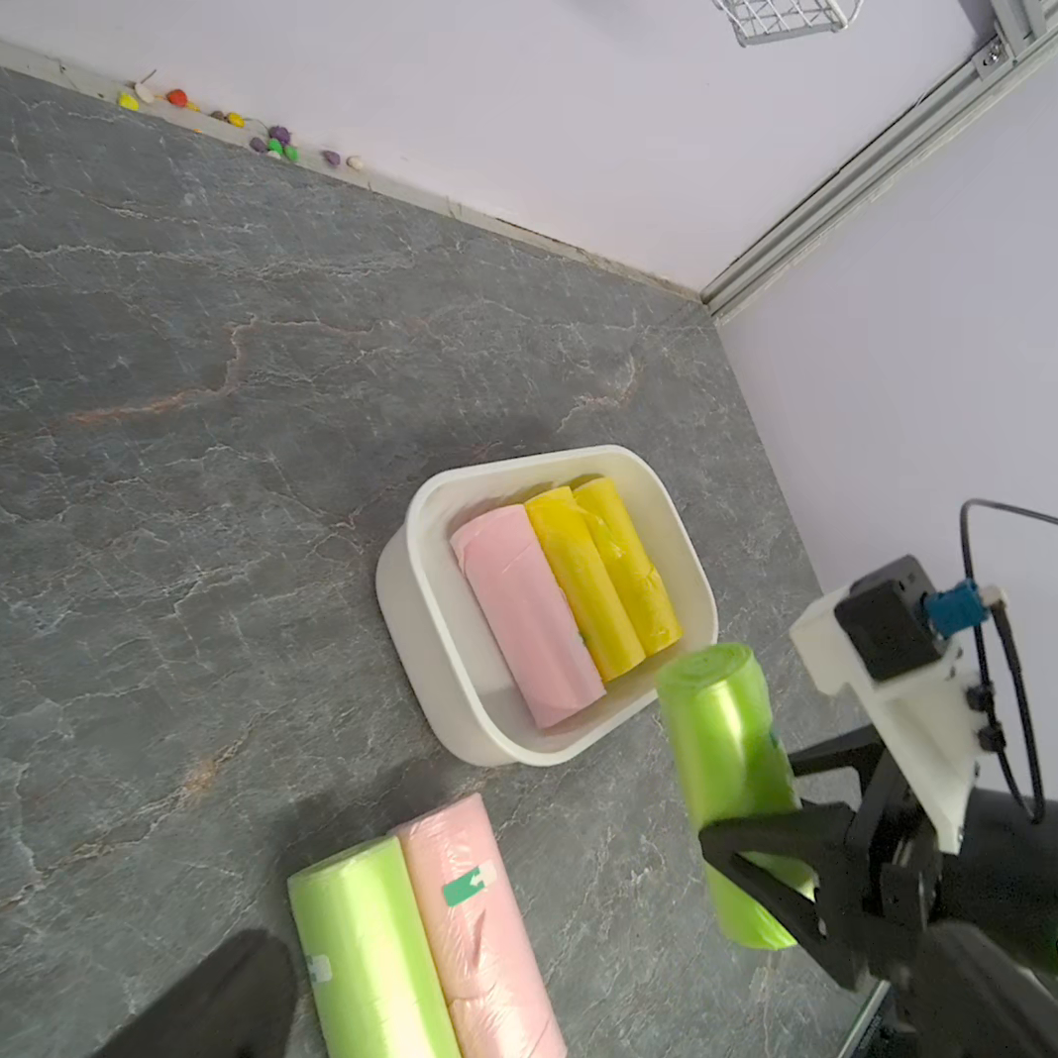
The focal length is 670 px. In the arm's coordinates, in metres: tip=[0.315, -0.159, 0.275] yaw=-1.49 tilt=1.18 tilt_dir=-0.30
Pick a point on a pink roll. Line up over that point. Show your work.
Pink roll: pixel (513, 1046)
Where the gripper would land: (143, 1009)
Error right in the picture ≈ 0.149 m
Error up in the picture ≈ -0.012 m
Picture right, in the arm's axes = (cos(yaw), sin(yaw)) = (cos(-1.49), sin(-1.49)) = (0.081, -0.997)
Picture up, in the arm's axes = (-sin(yaw), cos(yaw)) = (0.997, 0.081)
Move = error right × picture right + error up × picture up = 0.149 × (0.081, -0.997) + (-0.012) × (0.997, 0.081) = (0.000, -0.150) m
Goal = tip + move = (0.315, -0.159) + (0.000, -0.150) = (0.315, -0.309) m
Distance to move = √(0.000² + (-0.150)²) = 0.150 m
Lined up to begin with (within 0.02 m)? 0.150 ≥ 0.02, so no
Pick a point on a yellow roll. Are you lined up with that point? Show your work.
Yellow roll: pixel (559, 522)
Where the gripper would land: (143, 1009)
Error right in the picture ≈ 0.146 m
Error up in the picture ≈ 0.258 m
Picture right, in the arm's axes = (cos(yaw), sin(yaw)) = (cos(-1.49), sin(-1.49)) = (0.081, -0.997)
Picture up, in the arm's axes = (-sin(yaw), cos(yaw)) = (0.997, 0.081)
Move = error right × picture right + error up × picture up = 0.146 × (0.081, -0.997) + 0.258 × (0.997, 0.081) = (0.269, -0.125) m
Goal = tip + move = (0.315, -0.159) + (0.269, -0.125) = (0.584, -0.284) m
Distance to move = √(0.269² + (-0.125)²) = 0.297 m
Lined up (within 0.02 m)? 0.297 ≥ 0.02, so no
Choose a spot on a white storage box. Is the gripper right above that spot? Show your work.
White storage box: pixel (440, 633)
Where the gripper would land: (143, 1009)
Error right in the picture ≈ 0.076 m
Error up in the picture ≈ 0.160 m
Picture right, in the arm's axes = (cos(yaw), sin(yaw)) = (cos(-1.49), sin(-1.49)) = (0.081, -0.997)
Picture up, in the arm's axes = (-sin(yaw), cos(yaw)) = (0.997, 0.081)
Move = error right × picture right + error up × picture up = 0.076 × (0.081, -0.997) + 0.160 × (0.997, 0.081) = (0.166, -0.063) m
Goal = tip + move = (0.315, -0.159) + (0.166, -0.063) = (0.481, -0.222) m
Distance to move = √(0.166² + (-0.063)²) = 0.178 m
Lined up (within 0.02 m)? 0.178 ≥ 0.02, so no
